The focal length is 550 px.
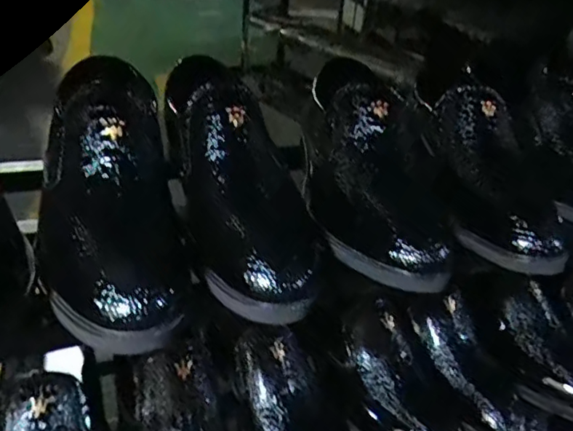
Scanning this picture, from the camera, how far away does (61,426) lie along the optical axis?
1.462ft

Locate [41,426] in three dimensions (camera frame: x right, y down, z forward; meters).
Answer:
(-0.195, 0.168, 0.436)

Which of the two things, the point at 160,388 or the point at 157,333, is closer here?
the point at 157,333

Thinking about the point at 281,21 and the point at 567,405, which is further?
the point at 281,21

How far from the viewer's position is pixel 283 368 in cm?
51.3

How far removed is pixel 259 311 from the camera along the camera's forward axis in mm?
318

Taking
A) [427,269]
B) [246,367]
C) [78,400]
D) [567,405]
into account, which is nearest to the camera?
[427,269]

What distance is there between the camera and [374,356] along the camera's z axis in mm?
561

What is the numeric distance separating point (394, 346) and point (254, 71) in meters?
2.37

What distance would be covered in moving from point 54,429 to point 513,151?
454mm

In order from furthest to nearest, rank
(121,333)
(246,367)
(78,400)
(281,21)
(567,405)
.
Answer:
(281,21) → (567,405) → (246,367) → (78,400) → (121,333)

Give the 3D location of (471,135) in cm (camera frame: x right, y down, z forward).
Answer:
(15.4, -6.6, 45.7)

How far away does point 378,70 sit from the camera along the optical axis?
7.194ft

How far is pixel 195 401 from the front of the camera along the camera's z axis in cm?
48.5

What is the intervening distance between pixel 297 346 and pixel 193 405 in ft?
0.42

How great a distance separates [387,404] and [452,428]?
0.07 meters

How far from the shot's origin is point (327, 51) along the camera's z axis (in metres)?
2.21

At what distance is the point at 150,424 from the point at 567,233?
41.3 cm

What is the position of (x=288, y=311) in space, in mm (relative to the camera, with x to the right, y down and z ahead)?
(1, 55, 315)

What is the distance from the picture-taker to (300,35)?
7.447 feet

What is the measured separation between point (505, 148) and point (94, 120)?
0.34 m

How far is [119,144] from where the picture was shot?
352 mm

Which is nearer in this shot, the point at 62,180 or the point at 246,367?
the point at 62,180
